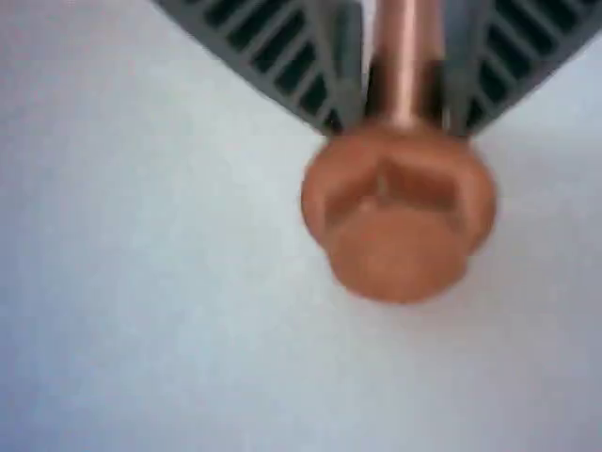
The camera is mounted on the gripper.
From where the picture was taken, point <263, 185> is about 11.3 centimeters away.
From the viewpoint of this photo, point <327, 315> is 15.9 centimeters away.
Measured from the camera, point <207, 128> is 10.1 centimeters away.
Looking at point <122, 311> and point <222, 356>, the camera sits closer to point <122, 311>.
Point <170, 255> sits 13.2 centimeters from the camera.
The distance from point <263, 185> to point <148, 266> is 4.9 centimeters.
Point <222, 356> and point <170, 255> sit about 6.6 centimeters from each other.
The distance between the camera and point <148, 266> comes out to 13.5 centimeters.
